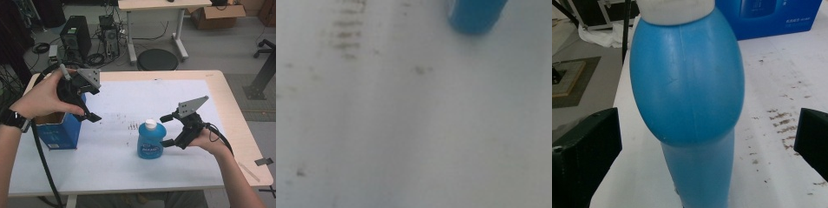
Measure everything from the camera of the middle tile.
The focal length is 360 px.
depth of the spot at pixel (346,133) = 32.4 centimeters
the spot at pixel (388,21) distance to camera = 33.8 centimeters
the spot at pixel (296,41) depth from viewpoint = 33.6 centimeters
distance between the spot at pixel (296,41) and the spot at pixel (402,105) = 12.1 centimeters
